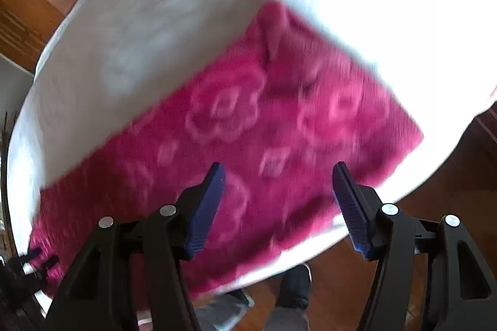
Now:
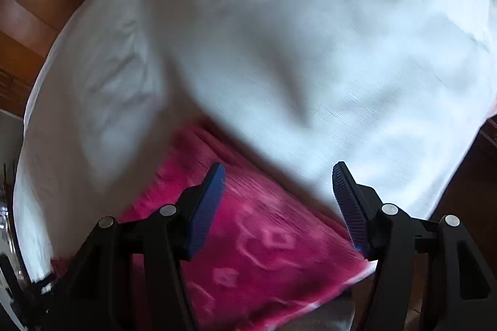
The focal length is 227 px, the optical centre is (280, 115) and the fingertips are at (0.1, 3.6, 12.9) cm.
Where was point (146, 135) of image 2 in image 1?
[202, 35]
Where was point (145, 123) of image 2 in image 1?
[202, 26]
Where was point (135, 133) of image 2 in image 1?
[189, 35]
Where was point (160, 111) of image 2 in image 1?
[220, 17]
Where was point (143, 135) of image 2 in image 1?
[198, 35]
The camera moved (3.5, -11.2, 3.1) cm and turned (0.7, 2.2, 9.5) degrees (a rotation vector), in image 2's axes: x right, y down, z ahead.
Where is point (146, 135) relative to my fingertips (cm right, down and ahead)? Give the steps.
In image 1: (202, 35)
Lens distortion: too large to triangulate
Depth ≈ 25.3 cm
Right of the camera ≈ -17.0 cm
Down from the camera ≈ 2.6 cm
From the fingertips = (right, down, depth) − fingertips = (-17.0, 2.6, 25.3) − (0.1, 3.6, 12.9) = (-17.1, -1.0, 12.4) cm
Between the fingers? no
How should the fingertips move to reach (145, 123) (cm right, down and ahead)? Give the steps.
In image 1: (202, 26)
Lens distortion: too large to triangulate
Depth ≈ 25.5 cm
Right of the camera ≈ -17.4 cm
Down from the camera ≈ 1.1 cm
From the fingertips = (right, down, depth) − fingertips = (-17.4, 1.1, 25.5) − (0.1, 3.6, 12.9) = (-17.5, -2.5, 12.6) cm
Between the fingers? no
